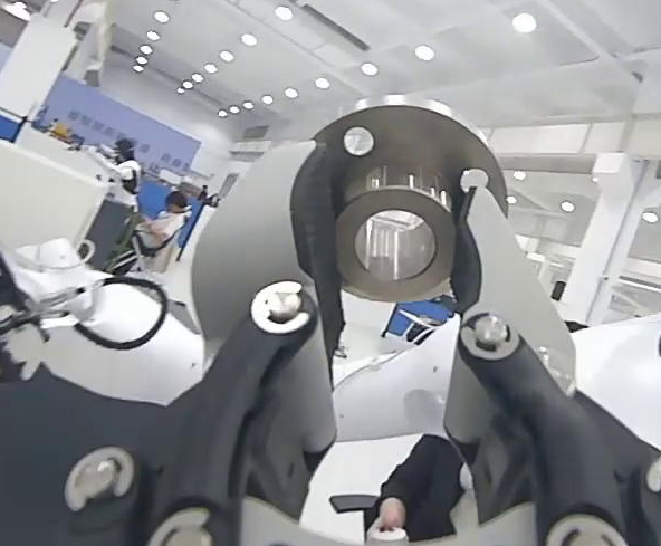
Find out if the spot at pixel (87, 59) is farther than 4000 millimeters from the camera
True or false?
True.

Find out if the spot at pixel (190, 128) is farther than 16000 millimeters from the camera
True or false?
False.

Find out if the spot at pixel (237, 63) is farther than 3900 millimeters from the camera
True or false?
True.

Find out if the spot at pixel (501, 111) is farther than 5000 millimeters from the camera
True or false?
True.

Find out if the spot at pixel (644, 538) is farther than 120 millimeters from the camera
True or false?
False.

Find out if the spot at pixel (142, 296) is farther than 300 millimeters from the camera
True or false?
True.

